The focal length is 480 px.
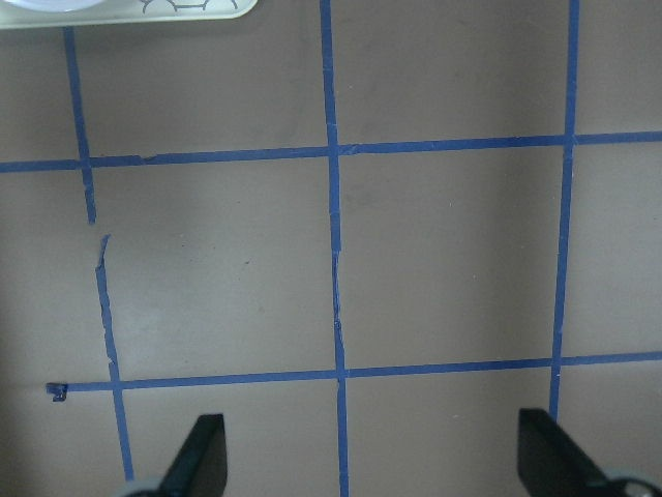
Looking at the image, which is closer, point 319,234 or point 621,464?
point 319,234

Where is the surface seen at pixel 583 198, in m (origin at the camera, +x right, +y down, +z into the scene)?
(0.258, -0.052, 0.495)

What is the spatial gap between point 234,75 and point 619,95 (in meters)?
0.38

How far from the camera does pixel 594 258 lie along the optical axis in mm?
508

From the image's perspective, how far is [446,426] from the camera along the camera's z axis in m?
0.54

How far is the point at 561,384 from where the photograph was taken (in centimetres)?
53.7

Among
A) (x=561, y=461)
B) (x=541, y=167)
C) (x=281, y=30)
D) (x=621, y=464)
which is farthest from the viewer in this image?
(x=621, y=464)

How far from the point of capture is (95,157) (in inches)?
18.61

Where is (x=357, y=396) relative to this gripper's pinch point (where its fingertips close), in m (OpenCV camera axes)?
(0.015, 0.105, 0.372)

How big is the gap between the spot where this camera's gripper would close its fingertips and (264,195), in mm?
354

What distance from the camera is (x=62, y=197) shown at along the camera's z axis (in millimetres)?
479

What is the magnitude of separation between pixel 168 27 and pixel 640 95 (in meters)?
0.47

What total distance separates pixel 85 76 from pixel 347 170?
26.6 cm

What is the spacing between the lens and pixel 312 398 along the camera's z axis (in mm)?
532

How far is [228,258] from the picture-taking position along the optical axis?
1.633 feet

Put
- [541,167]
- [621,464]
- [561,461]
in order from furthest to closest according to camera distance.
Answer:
[621,464] → [541,167] → [561,461]

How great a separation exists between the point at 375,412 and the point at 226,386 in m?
0.17

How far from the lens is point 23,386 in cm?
51.8

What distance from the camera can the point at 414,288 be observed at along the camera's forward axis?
51.0 centimetres

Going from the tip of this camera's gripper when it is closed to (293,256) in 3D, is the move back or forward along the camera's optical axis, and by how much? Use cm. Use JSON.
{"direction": "forward", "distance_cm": 33.9}

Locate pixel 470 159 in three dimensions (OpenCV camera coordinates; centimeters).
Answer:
(13.8, -8.9, 48.5)

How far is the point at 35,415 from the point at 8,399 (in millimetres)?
33

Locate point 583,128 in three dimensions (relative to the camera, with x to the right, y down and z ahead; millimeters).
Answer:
(251, -120, 481)

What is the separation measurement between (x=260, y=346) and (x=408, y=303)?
6.50 inches

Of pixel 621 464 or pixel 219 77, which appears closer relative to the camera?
pixel 219 77

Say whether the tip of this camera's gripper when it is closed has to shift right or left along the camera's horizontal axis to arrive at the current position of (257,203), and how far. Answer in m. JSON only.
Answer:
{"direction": "left", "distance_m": 0.089}

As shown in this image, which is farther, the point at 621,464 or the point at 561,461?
the point at 621,464
